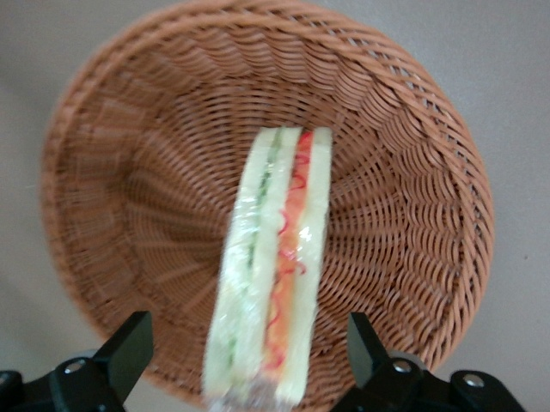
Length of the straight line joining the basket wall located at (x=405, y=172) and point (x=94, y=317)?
Estimated: 253 millimeters.
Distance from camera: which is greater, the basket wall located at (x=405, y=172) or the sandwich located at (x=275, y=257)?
The basket wall is further away.
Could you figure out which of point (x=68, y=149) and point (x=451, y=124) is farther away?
Probably point (x=68, y=149).
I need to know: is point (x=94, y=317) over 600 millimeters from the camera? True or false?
false
